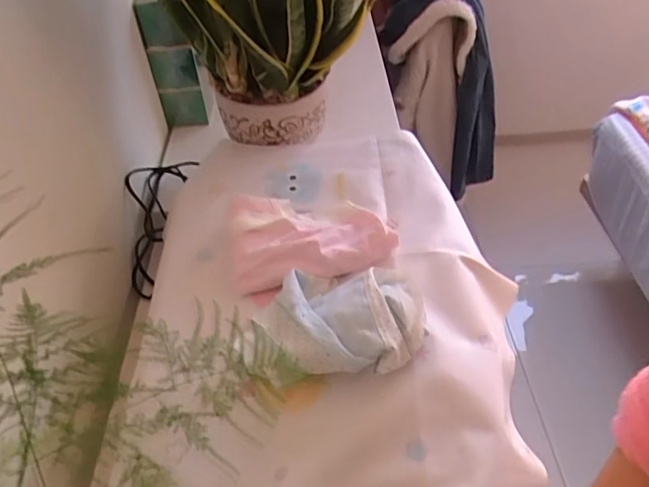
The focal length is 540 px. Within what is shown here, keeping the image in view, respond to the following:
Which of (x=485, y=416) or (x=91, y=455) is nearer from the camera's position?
(x=91, y=455)

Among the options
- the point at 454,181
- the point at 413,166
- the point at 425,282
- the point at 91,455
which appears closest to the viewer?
the point at 91,455

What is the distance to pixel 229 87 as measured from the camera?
0.678 metres

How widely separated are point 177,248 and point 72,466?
1.099 feet

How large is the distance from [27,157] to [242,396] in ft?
1.589

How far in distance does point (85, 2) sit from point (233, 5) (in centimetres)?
19.4

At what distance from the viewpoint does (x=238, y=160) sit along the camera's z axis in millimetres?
672

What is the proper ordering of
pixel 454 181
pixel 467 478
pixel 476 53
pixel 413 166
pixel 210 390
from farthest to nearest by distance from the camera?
pixel 454 181 → pixel 476 53 → pixel 413 166 → pixel 467 478 → pixel 210 390

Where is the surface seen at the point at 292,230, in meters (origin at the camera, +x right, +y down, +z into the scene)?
(-0.032, -0.013, 0.531)

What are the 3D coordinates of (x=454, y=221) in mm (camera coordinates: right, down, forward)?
(136, -23, 571)

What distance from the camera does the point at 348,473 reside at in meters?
0.393

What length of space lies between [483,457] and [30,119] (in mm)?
613

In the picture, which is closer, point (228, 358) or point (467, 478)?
point (228, 358)

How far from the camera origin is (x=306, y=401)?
0.422m

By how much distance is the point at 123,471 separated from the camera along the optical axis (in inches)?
11.21

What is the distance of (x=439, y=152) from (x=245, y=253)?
1197mm

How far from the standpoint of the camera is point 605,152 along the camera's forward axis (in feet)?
4.810

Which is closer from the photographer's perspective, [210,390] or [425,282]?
[210,390]

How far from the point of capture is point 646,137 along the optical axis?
4.379 feet

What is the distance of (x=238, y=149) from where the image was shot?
696mm

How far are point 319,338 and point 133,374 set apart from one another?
0.542 ft

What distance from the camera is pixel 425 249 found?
529mm

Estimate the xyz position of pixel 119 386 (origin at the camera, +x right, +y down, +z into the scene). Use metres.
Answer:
(-0.115, 0.080, 0.296)
